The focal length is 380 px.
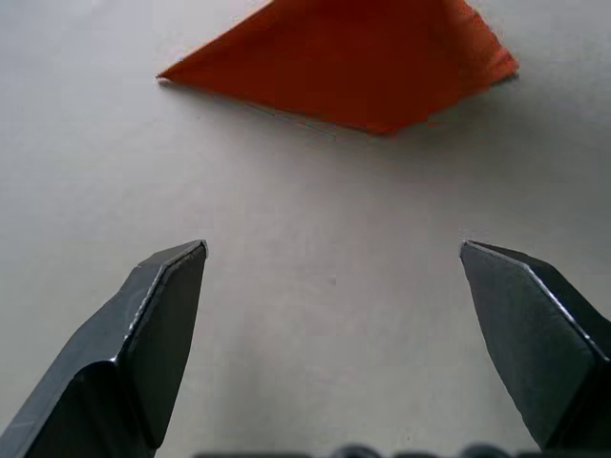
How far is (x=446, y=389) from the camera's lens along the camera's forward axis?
0.110m

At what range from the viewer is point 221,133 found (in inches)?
6.01

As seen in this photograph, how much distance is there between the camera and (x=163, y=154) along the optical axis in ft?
0.478

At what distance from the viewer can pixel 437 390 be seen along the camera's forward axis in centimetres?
11.0

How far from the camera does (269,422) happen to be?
0.106 meters

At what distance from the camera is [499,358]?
83mm

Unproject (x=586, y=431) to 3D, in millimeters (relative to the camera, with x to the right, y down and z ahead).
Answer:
(46, 33, 60)

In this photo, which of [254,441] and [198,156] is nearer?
[254,441]

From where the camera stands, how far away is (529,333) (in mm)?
71

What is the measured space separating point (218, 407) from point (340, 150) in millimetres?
101

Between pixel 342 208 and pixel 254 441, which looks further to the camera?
pixel 342 208

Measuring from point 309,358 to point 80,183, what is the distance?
10.6cm

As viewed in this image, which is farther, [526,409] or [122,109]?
[122,109]

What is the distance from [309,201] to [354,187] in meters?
0.018

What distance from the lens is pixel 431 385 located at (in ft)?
0.365

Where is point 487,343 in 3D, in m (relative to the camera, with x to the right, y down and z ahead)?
(0.044, 0.028, 0.091)

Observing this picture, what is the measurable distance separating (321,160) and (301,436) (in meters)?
0.096

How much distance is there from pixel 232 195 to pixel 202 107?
0.044 m

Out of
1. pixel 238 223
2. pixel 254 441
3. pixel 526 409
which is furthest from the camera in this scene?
pixel 238 223

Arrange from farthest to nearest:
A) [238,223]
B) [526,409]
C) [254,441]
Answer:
[238,223] → [254,441] → [526,409]

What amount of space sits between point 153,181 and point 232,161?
0.031m

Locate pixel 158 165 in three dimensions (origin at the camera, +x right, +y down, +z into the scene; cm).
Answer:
(-5.7, -2.4, 14.4)

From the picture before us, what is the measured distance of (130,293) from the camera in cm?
6.8
